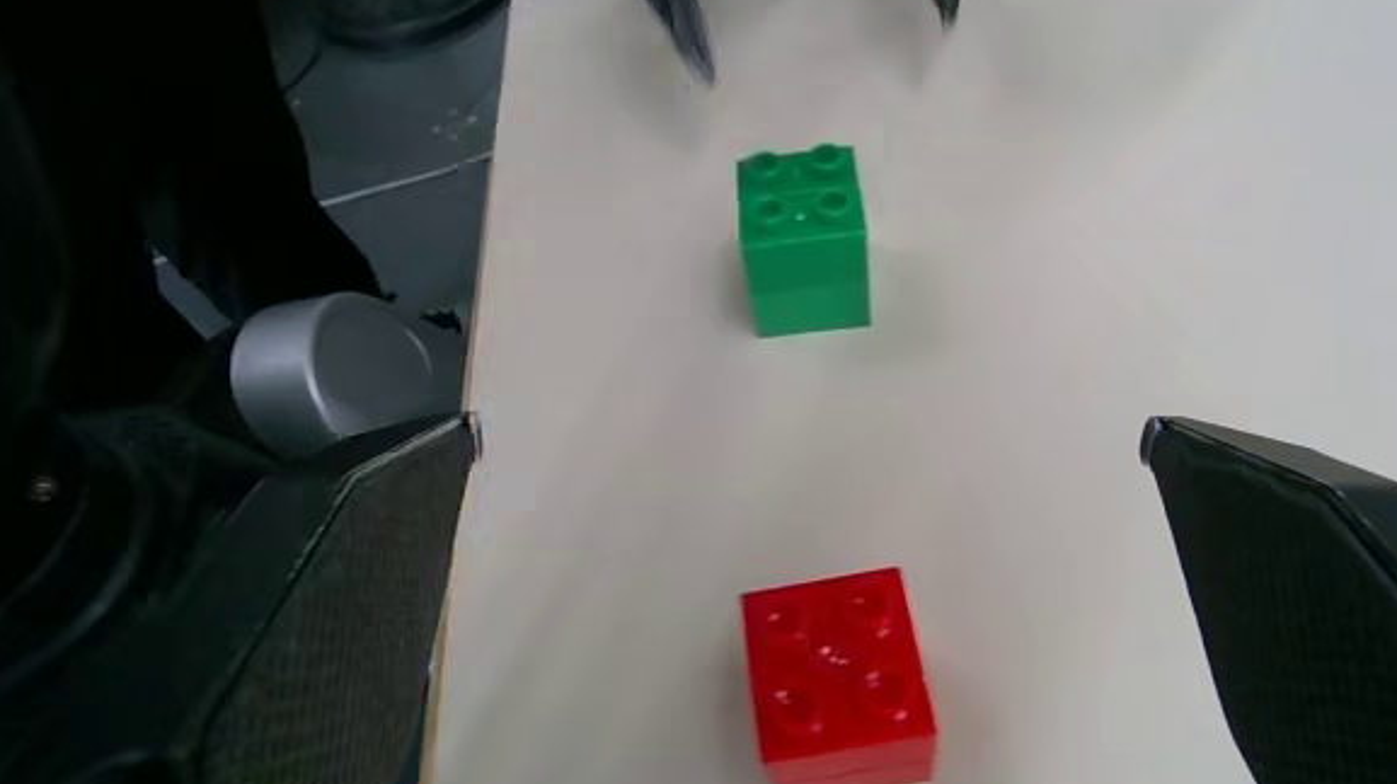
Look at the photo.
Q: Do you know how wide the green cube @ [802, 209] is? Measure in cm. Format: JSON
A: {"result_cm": 3.0}
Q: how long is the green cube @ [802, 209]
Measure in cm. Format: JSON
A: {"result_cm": 4.6}
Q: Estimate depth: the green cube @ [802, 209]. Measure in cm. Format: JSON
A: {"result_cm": 23.6}
